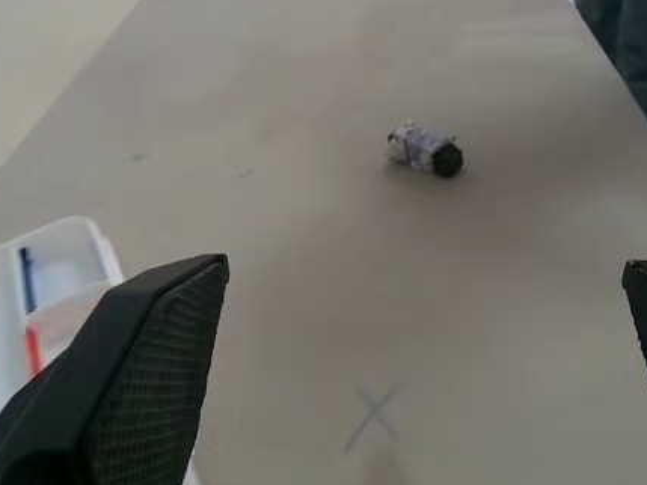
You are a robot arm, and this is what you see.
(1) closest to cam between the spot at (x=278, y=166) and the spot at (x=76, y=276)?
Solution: the spot at (x=76, y=276)
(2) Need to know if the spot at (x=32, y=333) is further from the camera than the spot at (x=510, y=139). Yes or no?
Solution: no
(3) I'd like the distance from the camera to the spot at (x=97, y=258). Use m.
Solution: 0.299 m
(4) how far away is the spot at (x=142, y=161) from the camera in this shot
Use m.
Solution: 0.380 m
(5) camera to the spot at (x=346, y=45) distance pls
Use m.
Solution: 0.461 m
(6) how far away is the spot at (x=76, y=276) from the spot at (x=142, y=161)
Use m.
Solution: 0.111 m
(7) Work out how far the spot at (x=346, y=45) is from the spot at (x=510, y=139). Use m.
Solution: 0.197 m
